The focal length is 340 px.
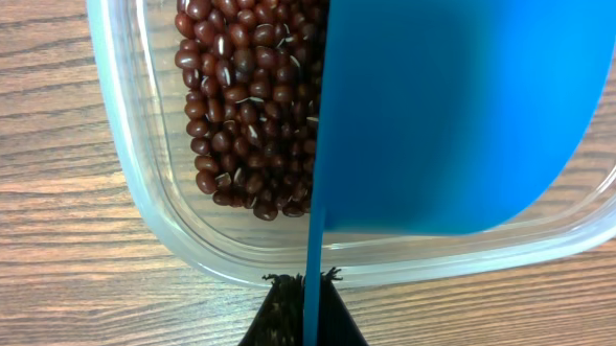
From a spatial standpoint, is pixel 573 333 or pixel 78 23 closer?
pixel 78 23

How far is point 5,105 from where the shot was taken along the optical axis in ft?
0.47

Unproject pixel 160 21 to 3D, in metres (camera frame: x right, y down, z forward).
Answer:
(-0.060, -0.062, 0.138)

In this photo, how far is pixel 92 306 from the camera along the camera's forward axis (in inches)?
6.91

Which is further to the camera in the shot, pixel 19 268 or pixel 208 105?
pixel 19 268

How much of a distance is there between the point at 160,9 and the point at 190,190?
3.10 inches

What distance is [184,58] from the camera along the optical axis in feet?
0.36

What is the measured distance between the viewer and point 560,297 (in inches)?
7.89

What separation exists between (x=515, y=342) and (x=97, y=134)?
0.26 m

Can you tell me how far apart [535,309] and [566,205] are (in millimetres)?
68

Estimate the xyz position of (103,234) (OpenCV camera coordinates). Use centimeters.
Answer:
(-9.9, 3.0, 16.5)

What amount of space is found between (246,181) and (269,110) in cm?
2.6

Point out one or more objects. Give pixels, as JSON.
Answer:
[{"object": "blue scoop", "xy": [472, 99]}, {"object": "clear tub", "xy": [149, 177]}]

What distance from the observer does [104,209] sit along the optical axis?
0.16 m

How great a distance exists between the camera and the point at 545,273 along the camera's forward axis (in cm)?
19.4

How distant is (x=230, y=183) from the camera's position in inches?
4.62

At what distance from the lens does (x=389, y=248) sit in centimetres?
17.9

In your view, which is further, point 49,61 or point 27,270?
point 27,270
